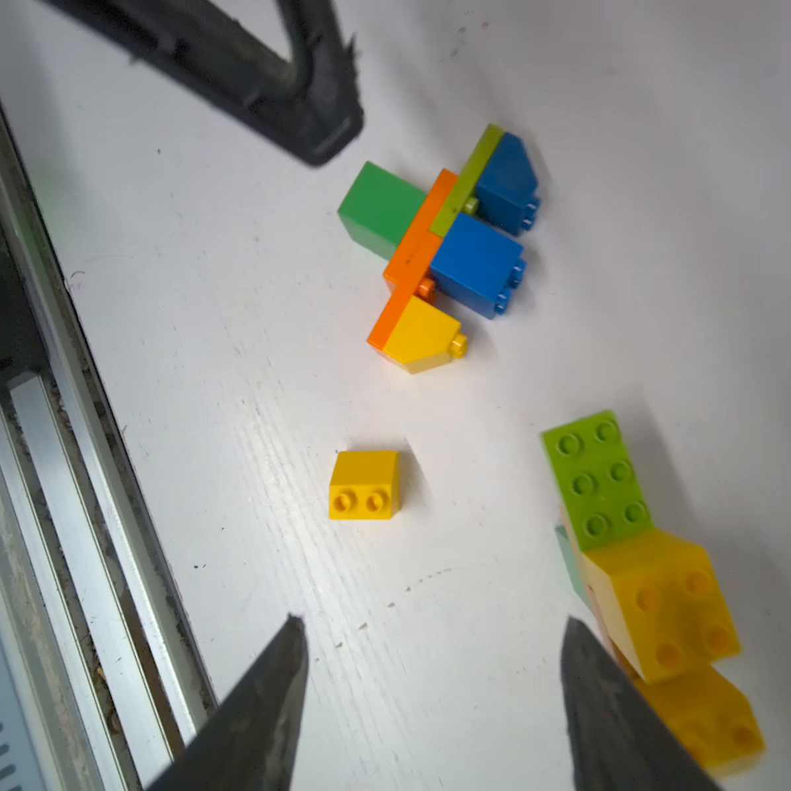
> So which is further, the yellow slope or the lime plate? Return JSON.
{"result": "yellow slope"}
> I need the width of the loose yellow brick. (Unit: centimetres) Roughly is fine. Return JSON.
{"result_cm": 4}
